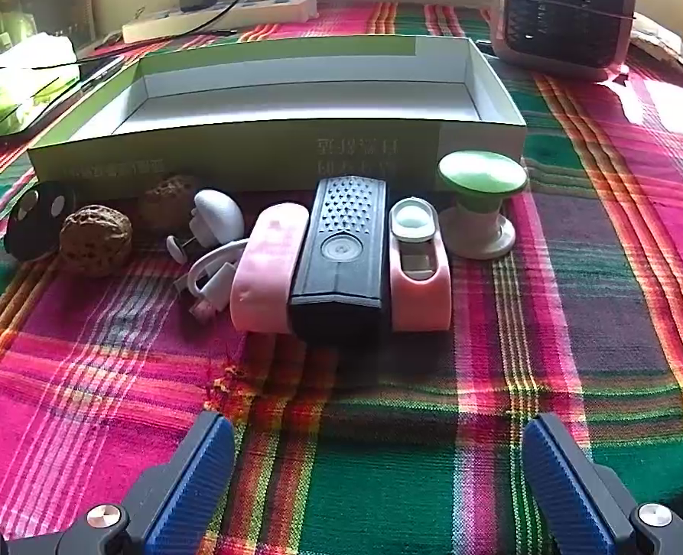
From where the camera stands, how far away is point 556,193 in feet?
0.675

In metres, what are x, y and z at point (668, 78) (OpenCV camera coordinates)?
(0.342, -0.219, 0.379)

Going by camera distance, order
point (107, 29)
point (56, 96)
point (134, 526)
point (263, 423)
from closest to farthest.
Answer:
1. point (134, 526)
2. point (263, 423)
3. point (56, 96)
4. point (107, 29)

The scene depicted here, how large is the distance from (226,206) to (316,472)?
4.02 inches

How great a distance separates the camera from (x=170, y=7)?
60.6 cm

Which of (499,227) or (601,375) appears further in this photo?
(499,227)

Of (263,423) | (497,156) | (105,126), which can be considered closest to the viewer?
(263,423)

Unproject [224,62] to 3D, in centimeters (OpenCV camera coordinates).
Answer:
(-8.6, -15.5, 30.8)

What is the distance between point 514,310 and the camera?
15.3 cm

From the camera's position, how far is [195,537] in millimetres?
82

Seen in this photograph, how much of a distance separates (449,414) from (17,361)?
15.6 cm

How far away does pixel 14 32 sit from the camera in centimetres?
46.3

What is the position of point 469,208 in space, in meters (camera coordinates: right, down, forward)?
(0.047, -0.026, 0.169)

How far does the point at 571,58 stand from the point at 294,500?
0.368 meters

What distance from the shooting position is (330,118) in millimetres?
183

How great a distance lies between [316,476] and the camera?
4.50 inches

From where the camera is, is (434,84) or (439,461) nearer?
(439,461)

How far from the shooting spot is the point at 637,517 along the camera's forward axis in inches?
2.46

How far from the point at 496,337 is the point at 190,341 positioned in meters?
0.100

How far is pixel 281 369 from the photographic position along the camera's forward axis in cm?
14.1

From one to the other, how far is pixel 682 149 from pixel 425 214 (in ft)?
0.749

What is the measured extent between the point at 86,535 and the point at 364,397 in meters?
0.084

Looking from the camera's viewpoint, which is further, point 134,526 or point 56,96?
point 56,96
